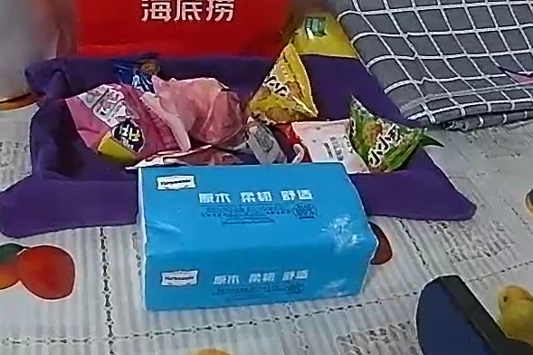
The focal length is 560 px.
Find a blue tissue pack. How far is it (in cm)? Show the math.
Location: (248, 235)
Edge pixels: (140, 239), (370, 228)
Size in pixels = √((370 − 140)² + (239 − 228)²) = 230 px
Physical size ≈ 15.1 cm
Distance = focal length × physical size / size in pixels = 560 × 15.1 / 230 = 36.8 cm
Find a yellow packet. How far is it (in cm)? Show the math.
Location: (283, 100)
Edge pixels: (255, 93), (309, 79)
Size in pixels = √((309 − 255)² + (93 − 79)²) = 56 px
Physical size ≈ 5.2 cm
Distance = focal length × physical size / size in pixels = 560 × 5.2 / 56 = 52.0 cm
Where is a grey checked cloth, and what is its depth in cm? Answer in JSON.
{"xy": [464, 51], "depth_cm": 63.1}
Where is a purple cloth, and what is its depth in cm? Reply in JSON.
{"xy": [72, 189], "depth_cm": 40.7}
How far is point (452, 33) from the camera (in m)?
0.646
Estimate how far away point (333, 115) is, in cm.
56.8
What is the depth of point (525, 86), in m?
0.597
